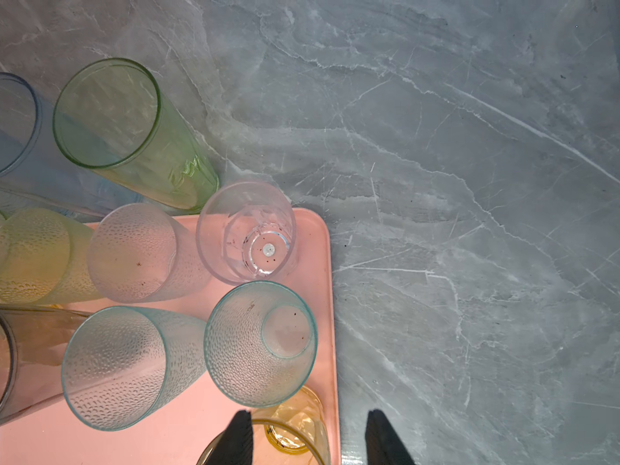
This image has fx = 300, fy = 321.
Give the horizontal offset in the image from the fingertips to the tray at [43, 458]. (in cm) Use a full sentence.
Measured sideways from the fingers, the position of the tray at [43, 458] is 29.2 centimeters to the left.

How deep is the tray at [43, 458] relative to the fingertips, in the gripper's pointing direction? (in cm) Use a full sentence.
The gripper's remaining advance to be level with the tray at [43, 458] is 12.9 centimeters.

